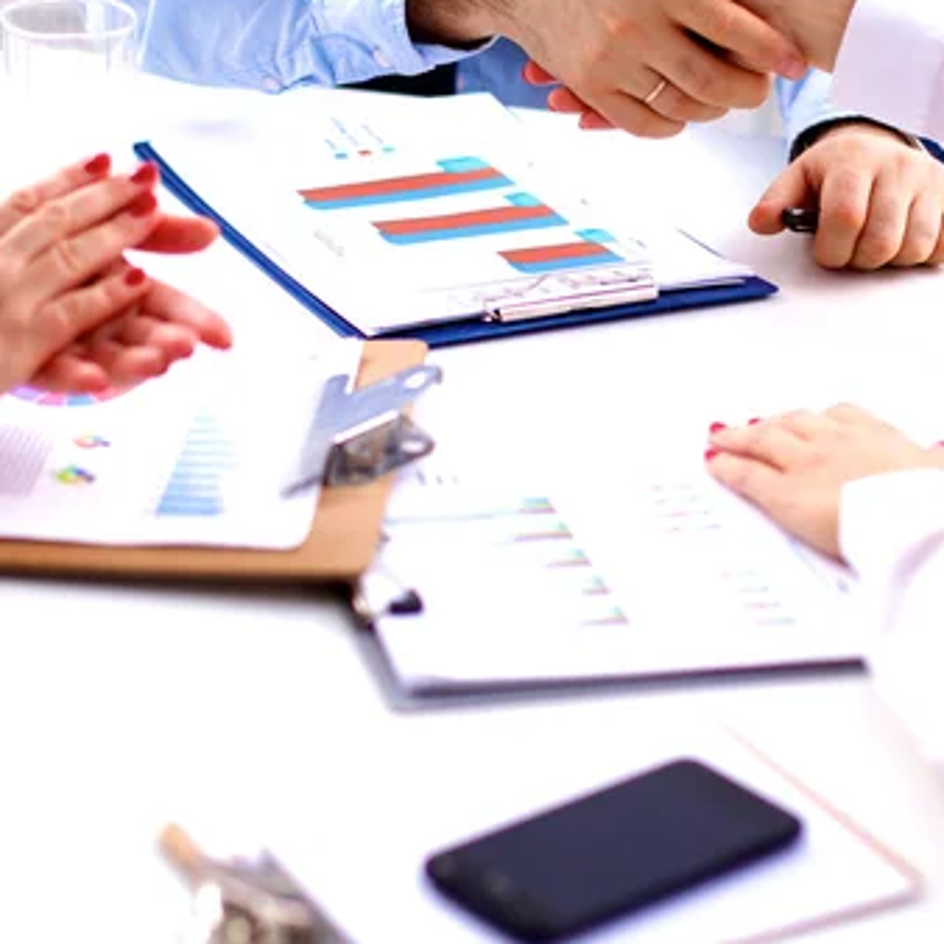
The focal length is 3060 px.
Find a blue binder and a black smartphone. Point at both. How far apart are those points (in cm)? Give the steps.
Blue binder: at (448, 328), depth ~ 142.1 cm
Black smartphone: at (610, 853), depth ~ 100.5 cm
Difference in the image plane ~ 18.3 cm
Depth difference = 142.1 - 100.5 = 41.6 cm
Total distance = sqrt(difference in the image plane**2 + depth difference**2) = sqrt(18.3**2 + 41.6**2) = 45.4 cm
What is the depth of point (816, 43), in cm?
157.1
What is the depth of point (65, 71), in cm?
150.9
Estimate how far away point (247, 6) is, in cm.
174.9
